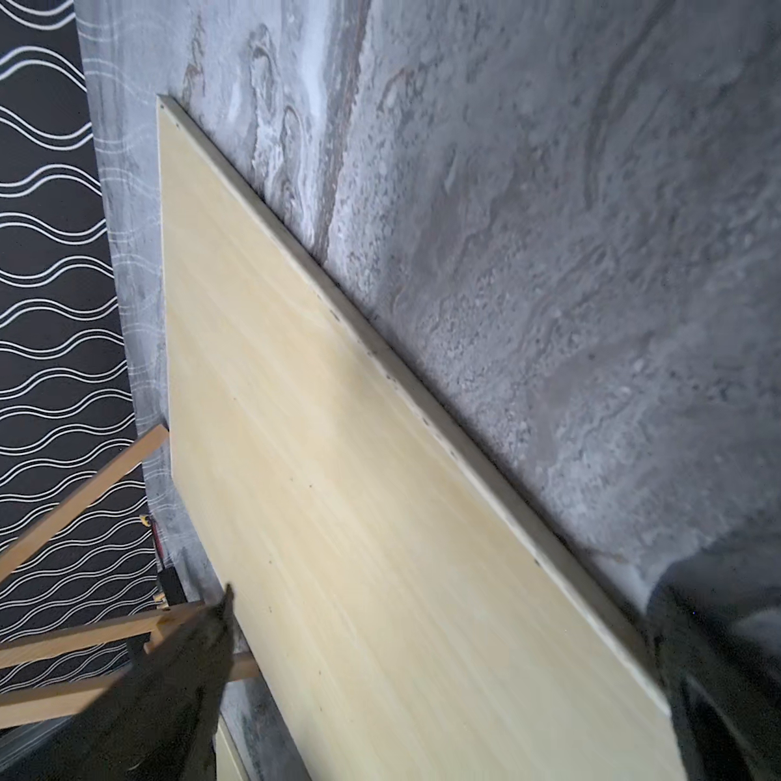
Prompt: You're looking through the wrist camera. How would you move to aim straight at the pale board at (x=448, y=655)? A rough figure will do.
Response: Left by 0 cm, then down by 5 cm

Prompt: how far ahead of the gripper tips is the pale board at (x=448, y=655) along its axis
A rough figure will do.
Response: 3 cm

